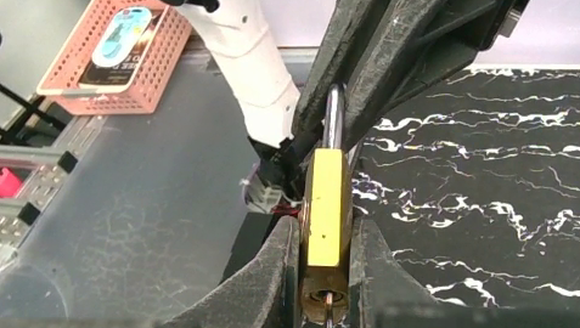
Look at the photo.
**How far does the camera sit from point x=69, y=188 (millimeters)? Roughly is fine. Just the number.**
928

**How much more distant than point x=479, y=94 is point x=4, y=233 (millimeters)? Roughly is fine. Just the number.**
164

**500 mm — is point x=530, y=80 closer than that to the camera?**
no

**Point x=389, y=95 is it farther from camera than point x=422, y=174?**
no

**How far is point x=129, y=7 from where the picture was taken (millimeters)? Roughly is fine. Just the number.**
1119

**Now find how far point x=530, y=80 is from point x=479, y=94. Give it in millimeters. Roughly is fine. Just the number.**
75

